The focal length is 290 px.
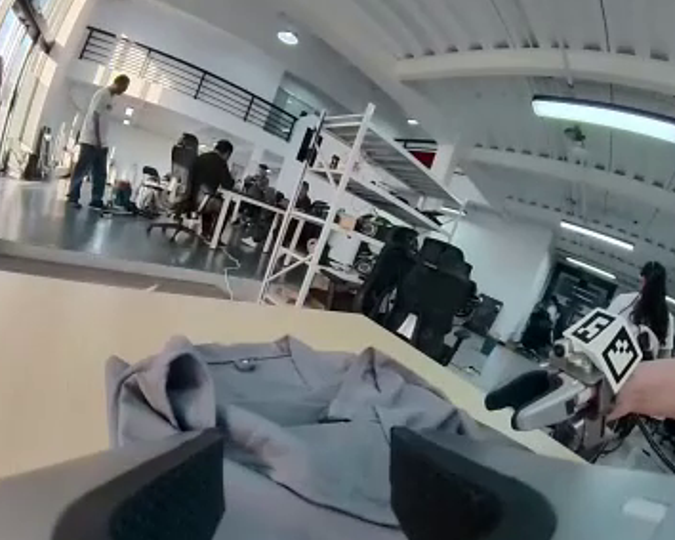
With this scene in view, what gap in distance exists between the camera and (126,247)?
2154 mm

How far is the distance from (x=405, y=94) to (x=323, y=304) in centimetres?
244.1

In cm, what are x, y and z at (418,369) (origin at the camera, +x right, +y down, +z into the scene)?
(18.7, 22.2, 62.5)

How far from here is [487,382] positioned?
10.272 feet

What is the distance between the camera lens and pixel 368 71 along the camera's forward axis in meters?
2.643

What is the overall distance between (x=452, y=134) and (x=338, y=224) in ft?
8.135

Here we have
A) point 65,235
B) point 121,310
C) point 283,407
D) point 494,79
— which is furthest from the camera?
point 494,79

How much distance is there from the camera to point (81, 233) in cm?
197.6

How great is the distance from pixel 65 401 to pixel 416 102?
366.2 centimetres

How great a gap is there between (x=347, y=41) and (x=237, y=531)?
3081mm

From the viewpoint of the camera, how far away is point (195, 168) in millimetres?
2845

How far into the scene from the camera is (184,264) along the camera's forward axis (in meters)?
2.325

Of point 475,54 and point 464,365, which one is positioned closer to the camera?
point 475,54

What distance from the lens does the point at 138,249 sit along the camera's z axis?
220.4 centimetres

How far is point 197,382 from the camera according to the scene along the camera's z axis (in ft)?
0.686

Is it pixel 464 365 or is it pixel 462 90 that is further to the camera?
pixel 464 365

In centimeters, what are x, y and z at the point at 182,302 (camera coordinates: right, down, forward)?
(-29.0, 5.8, 48.8)
